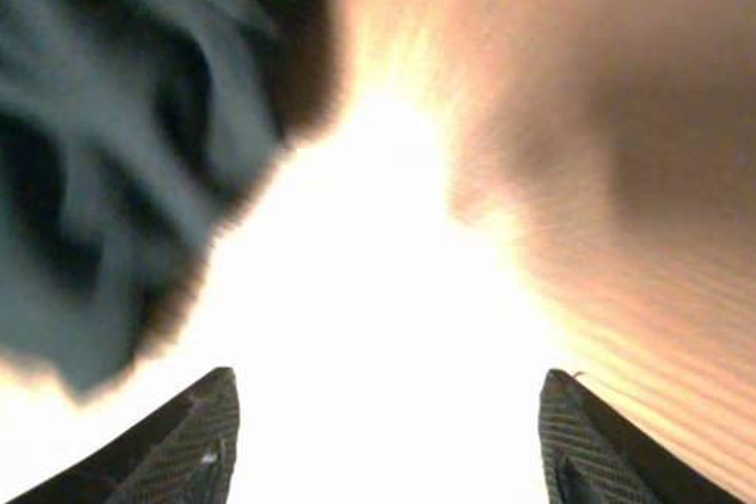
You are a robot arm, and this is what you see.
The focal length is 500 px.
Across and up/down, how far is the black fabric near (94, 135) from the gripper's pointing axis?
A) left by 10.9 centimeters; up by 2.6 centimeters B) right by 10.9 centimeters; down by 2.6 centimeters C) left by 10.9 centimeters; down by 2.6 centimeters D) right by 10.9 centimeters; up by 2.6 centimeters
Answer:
A
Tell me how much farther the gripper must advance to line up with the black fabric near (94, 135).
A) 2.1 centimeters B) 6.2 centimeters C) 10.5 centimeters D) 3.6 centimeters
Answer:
C
